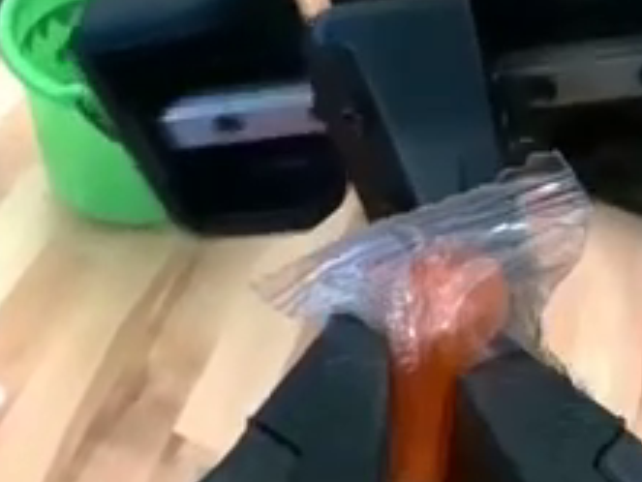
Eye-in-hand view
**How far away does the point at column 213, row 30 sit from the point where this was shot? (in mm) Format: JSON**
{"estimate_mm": 166}

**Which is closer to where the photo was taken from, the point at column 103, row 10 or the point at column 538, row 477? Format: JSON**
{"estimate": "point at column 538, row 477"}

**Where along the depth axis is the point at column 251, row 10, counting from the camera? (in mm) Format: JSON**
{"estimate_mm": 167}

